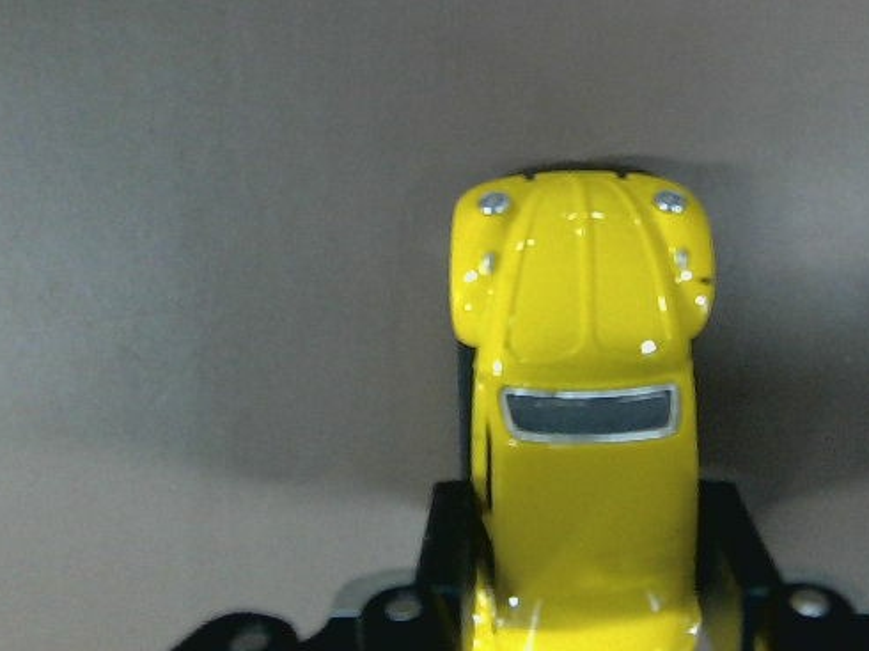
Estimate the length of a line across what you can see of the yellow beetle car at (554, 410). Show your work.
Actual size ≈ 3.9 cm
Opposite edges: (470, 410), (696, 410)
Size in the image = 696 - 470 = 226 px
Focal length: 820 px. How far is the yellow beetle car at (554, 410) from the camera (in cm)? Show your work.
Depth = focal length × actual size / size in the image = 820 × 3.9 / 226 = 14.2 cm
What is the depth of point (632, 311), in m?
0.139
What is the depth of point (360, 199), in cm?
16.9
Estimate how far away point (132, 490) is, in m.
0.177
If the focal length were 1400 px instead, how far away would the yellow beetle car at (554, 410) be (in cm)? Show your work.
Depth = focal length × actual size / size in the image = 1400 × 3.9 / 226 = 24.2 cm
